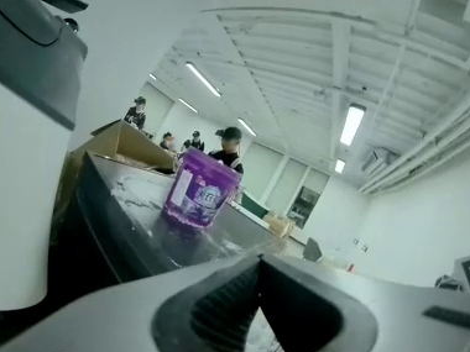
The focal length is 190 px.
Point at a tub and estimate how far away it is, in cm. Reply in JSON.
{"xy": [199, 192], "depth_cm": 41.6}
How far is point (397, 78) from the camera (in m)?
1.552
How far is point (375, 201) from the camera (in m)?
4.099
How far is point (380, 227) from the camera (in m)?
3.150
